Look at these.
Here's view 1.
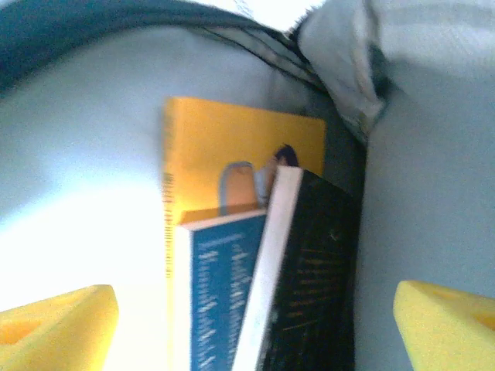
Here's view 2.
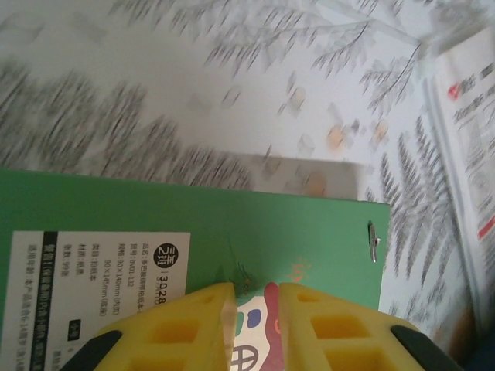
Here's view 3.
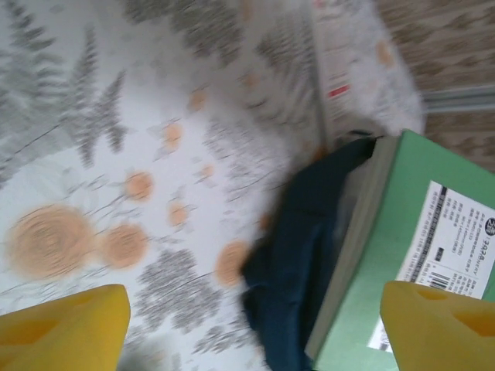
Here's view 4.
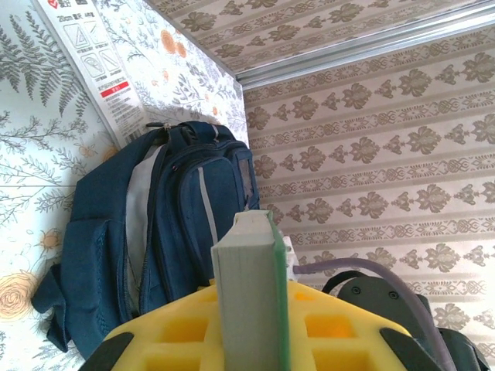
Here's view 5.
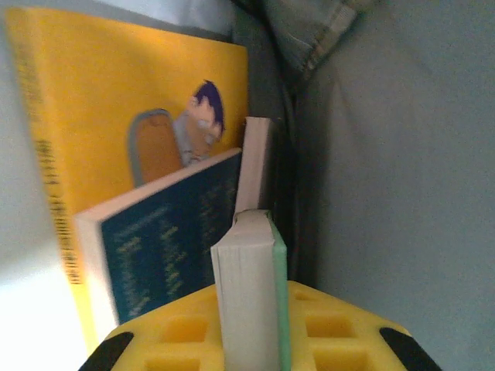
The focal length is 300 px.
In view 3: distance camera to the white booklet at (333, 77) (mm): 364
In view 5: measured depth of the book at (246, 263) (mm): 56
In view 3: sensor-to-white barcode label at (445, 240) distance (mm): 109
